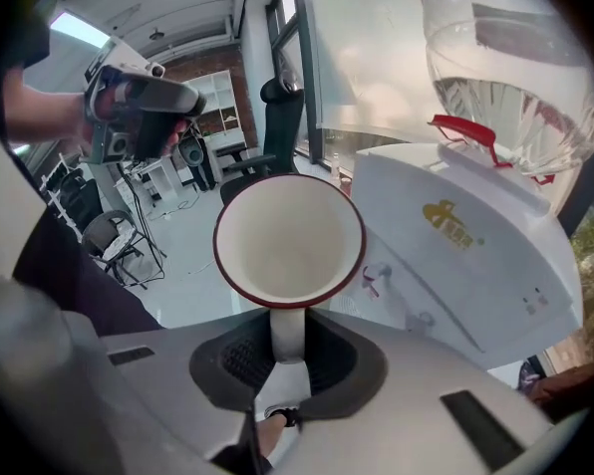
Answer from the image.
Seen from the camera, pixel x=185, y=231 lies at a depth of 1.53m.
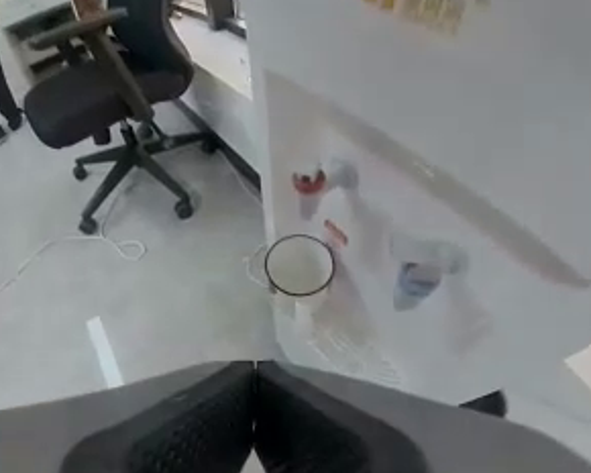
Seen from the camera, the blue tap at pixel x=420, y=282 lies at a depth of 0.19m.
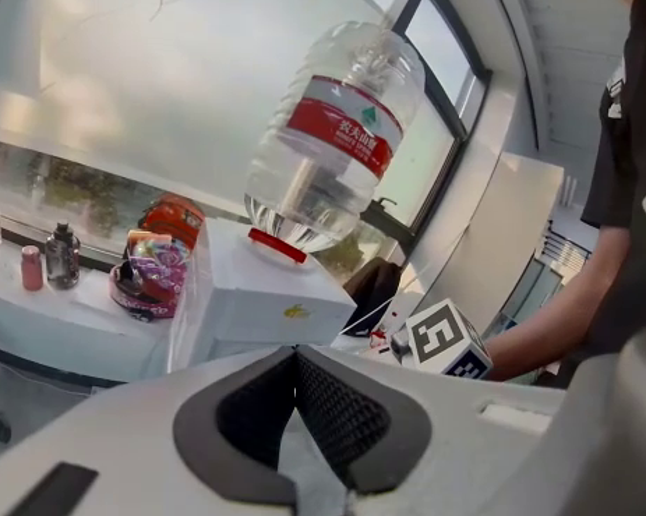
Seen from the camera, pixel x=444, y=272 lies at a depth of 1.27m.
